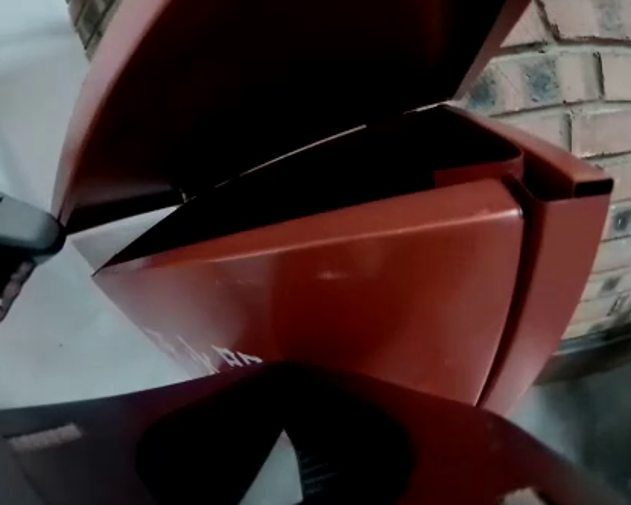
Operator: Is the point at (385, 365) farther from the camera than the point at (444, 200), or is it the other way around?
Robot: Depth comparison of the point at (385, 365) and the point at (444, 200): the farther is the point at (385, 365).
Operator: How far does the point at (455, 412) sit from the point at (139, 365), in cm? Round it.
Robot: Between the point at (139, 365) and the point at (455, 412), the distance is 55 centimeters.
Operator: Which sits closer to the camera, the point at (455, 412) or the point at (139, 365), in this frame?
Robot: Between the point at (455, 412) and the point at (139, 365), the lens is nearest to the point at (455, 412).
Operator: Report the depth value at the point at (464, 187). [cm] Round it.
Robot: The distance from the camera to the point at (464, 187) is 5 centimeters.
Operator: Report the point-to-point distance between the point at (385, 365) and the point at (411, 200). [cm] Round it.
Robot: The direct distance between the point at (385, 365) and the point at (411, 200) works out to 6 centimeters.
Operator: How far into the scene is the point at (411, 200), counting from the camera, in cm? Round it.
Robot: The camera sees the point at (411, 200) at a depth of 5 centimeters.
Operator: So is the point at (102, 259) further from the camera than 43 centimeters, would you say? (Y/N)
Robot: N.
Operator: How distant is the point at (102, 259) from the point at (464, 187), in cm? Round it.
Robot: The direct distance between the point at (464, 187) and the point at (102, 259) works out to 39 centimeters.
